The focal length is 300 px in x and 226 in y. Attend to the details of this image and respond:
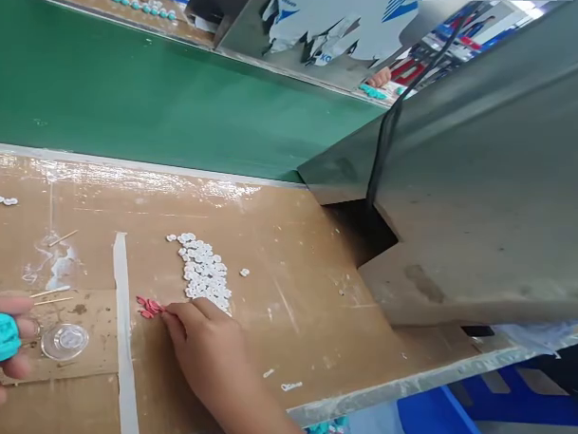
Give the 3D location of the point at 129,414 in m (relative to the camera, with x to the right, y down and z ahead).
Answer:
(-0.121, 0.225, 0.222)

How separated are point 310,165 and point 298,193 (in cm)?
9.2

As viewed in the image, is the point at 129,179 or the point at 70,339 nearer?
the point at 70,339

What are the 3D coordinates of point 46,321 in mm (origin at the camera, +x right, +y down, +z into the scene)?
(-199, 127, 206)

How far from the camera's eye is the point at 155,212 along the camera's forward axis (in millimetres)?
371

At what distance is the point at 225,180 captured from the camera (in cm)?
52.4

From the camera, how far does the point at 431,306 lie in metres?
0.532

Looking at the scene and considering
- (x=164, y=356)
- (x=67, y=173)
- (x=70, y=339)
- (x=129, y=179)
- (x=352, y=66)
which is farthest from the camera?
(x=352, y=66)

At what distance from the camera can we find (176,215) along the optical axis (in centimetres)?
39.5

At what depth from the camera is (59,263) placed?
0.801 ft

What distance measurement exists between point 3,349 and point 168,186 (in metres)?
0.356

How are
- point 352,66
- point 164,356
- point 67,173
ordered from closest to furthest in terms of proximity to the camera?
point 164,356
point 67,173
point 352,66

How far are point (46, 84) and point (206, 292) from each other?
4.091 ft

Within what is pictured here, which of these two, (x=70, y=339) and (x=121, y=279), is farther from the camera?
(x=121, y=279)

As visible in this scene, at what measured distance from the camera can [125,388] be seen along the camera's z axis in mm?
228

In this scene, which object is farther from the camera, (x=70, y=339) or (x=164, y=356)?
(x=164, y=356)

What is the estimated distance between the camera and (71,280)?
24.5cm

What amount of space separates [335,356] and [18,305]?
1.347 feet

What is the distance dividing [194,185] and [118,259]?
0.215 meters

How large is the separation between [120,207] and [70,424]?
0.941 ft

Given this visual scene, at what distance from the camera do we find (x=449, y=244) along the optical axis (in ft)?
1.764

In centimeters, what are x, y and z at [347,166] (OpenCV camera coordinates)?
(8.8, -11.5, 63.1)

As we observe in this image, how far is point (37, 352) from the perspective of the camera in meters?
0.188
